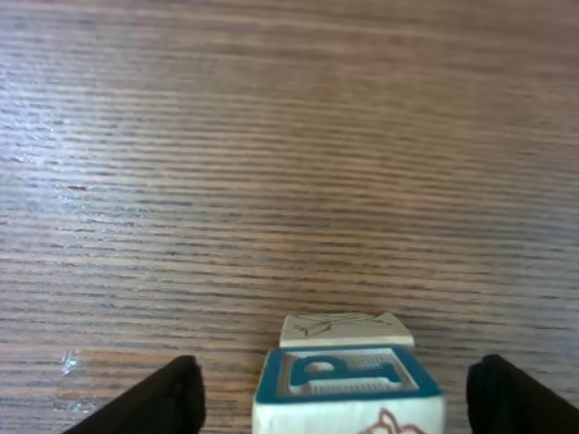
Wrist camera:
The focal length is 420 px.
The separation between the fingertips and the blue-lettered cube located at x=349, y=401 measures 3.4 centimetres.
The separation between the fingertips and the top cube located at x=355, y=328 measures 1.3 centimetres.
